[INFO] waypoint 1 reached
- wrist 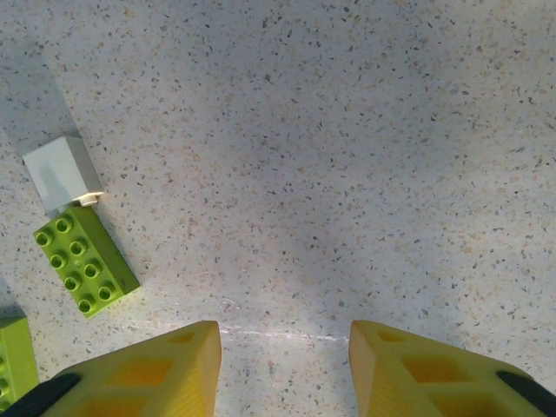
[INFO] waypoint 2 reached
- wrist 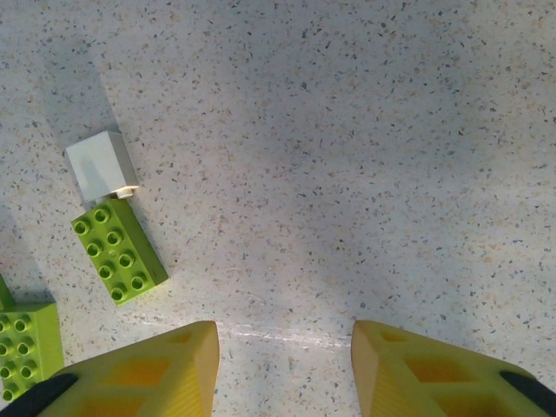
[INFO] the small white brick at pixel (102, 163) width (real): 0.035 m
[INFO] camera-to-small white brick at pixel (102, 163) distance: 0.216 m
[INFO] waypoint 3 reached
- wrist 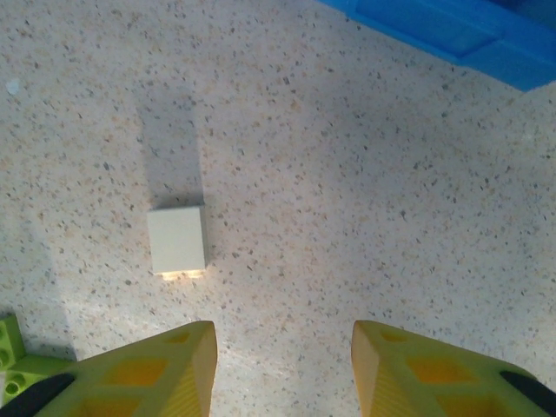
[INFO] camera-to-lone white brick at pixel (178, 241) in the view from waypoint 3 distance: 0.200 m
